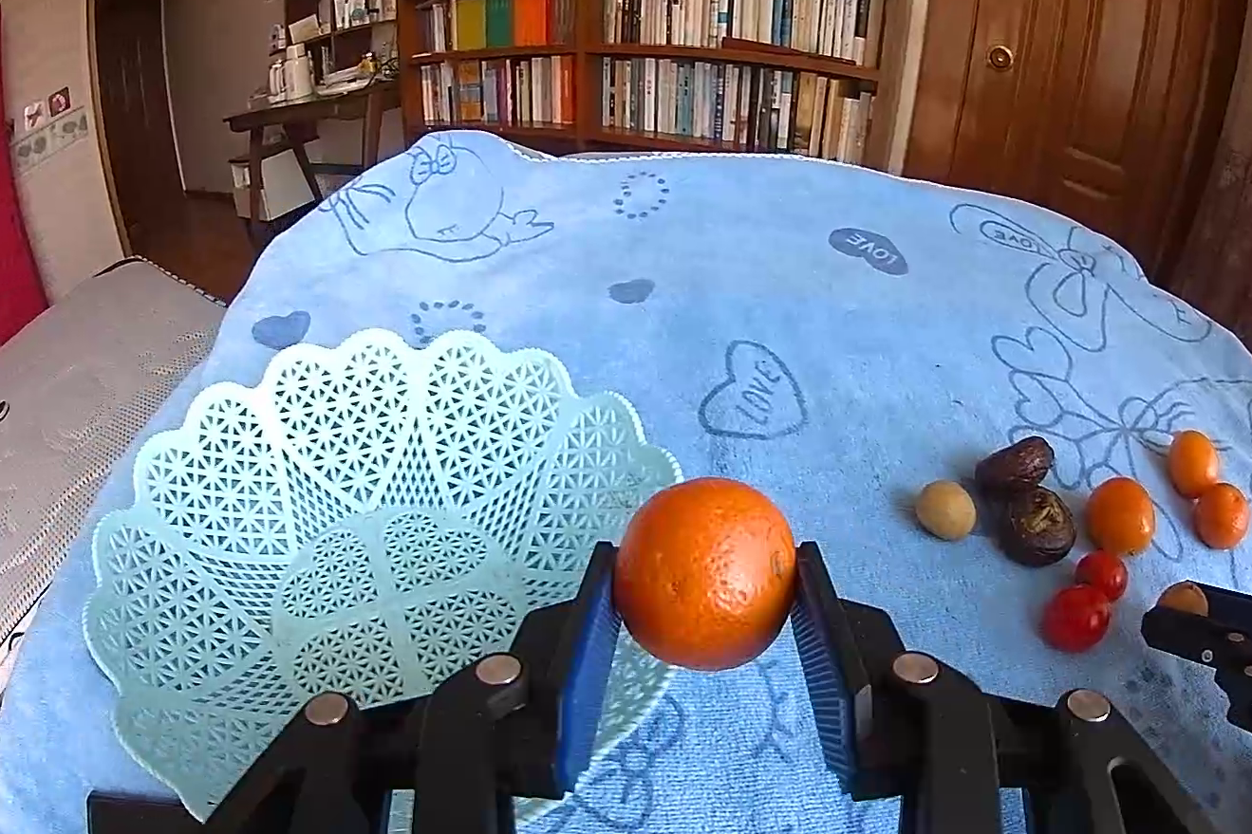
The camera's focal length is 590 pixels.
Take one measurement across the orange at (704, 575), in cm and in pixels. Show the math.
Physical size ≈ 3.8 cm
Edges: (682, 665), (729, 479)
Size in pixels = √((729 − 682)² + (665 − 479)²) = 192 px
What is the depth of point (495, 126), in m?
1.630
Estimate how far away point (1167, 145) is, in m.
1.021
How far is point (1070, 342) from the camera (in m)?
0.387
